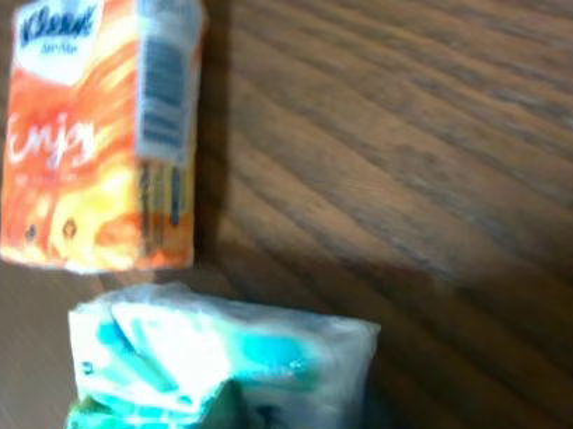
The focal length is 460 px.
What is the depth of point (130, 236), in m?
0.103
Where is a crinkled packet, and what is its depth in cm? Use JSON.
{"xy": [105, 62], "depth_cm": 10.8}
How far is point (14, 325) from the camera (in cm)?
17.5
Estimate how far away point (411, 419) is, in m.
0.094
